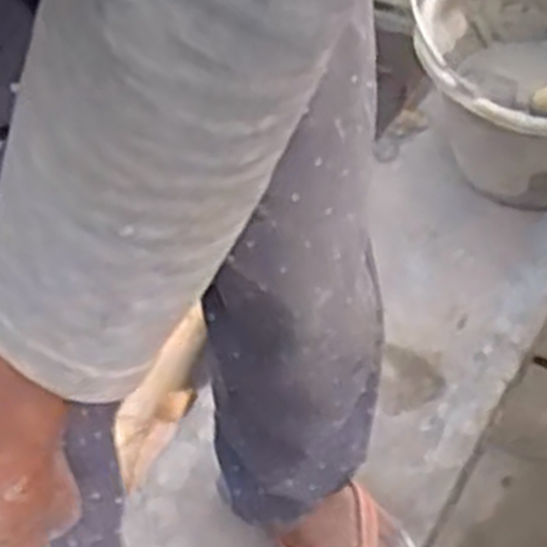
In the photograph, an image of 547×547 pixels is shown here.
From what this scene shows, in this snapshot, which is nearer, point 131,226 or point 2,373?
point 131,226

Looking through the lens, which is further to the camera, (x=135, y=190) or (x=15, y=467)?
(x=15, y=467)

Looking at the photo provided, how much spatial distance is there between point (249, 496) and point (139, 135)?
2.180 feet

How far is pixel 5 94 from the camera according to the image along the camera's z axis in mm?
574

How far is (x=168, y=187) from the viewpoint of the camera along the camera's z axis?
1.387ft

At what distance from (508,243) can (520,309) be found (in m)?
0.098

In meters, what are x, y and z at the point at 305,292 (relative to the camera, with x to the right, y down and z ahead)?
(0.019, 0.012, 0.660)

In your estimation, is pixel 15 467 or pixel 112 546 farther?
pixel 112 546

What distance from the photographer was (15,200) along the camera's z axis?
45.8cm

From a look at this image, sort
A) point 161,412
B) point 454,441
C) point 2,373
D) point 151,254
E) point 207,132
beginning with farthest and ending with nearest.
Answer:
point 161,412
point 454,441
point 2,373
point 151,254
point 207,132

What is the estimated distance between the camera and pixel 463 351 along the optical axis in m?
1.213

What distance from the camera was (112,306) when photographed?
46.1cm

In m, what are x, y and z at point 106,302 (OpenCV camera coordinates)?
(-0.068, 0.013, 0.459)

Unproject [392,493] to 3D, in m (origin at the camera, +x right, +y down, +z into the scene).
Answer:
(0.125, 0.231, 1.111)

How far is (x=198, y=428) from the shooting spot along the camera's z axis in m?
1.207

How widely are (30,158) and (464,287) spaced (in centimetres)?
88.2

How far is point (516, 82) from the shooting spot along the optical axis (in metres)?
1.336

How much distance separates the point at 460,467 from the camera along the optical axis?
114.6 centimetres

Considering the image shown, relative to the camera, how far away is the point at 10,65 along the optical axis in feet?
1.881

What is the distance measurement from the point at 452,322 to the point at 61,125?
0.869 meters

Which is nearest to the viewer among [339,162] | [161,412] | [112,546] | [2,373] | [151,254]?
[151,254]

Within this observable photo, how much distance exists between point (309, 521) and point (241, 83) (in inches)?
29.03

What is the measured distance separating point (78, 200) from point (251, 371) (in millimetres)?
351
